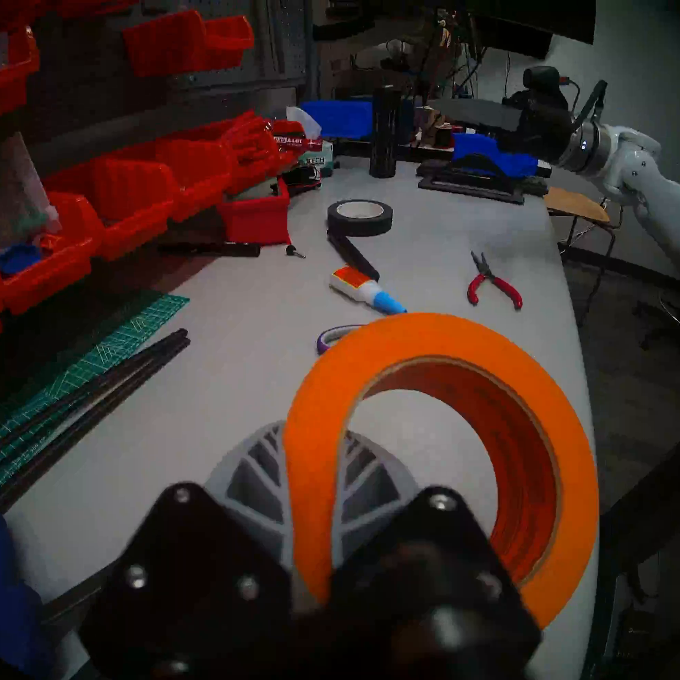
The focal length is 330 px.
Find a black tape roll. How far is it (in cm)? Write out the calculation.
Location: (358, 216)
Endpoints: (327, 217), (392, 217)
Span in the image = 392 - 327 = 65 px
Physical span ≈ 10.6 cm
Depth = focal length × physical span / span in the image = 330 × 10.6 / 65 = 53.8 cm
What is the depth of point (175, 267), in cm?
47.6
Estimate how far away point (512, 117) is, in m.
0.31
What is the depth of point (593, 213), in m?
1.42
